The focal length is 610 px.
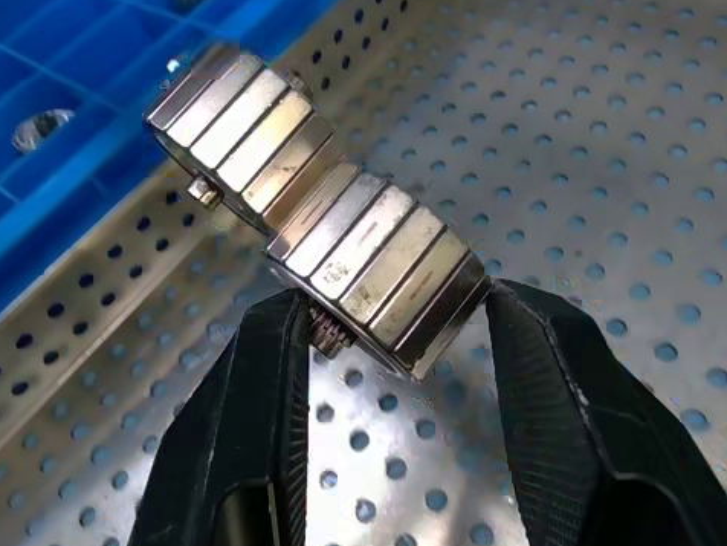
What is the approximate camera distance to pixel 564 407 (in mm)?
71

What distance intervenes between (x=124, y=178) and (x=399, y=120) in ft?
0.385

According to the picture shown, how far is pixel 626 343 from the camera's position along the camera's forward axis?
0.611 ft

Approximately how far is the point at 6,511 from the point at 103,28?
0.240 m

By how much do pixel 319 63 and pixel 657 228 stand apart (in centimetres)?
15.1

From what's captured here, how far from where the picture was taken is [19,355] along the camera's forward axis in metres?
0.201

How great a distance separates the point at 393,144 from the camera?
252 mm

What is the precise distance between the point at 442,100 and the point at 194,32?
0.412ft

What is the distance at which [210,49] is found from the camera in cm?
10.4

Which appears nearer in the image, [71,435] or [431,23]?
[71,435]

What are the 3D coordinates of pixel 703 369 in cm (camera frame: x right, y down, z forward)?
(9.6, 2.7, 17.7)

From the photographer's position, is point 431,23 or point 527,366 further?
point 431,23

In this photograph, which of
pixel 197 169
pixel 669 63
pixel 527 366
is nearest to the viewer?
pixel 527 366

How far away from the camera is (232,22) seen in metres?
0.226

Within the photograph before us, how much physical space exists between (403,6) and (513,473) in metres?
0.255

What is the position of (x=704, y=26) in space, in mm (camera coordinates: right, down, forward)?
(138, -100, 247)

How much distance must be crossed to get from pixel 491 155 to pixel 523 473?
0.173 metres

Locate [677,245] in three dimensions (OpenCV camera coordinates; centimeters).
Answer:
(10.1, -0.9, 19.9)

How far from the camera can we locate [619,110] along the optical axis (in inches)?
9.21

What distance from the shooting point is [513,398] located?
0.294 ft

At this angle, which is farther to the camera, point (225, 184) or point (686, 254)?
point (686, 254)

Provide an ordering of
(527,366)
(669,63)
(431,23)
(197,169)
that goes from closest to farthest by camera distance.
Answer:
(527,366)
(197,169)
(669,63)
(431,23)

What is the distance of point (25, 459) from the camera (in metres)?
0.206
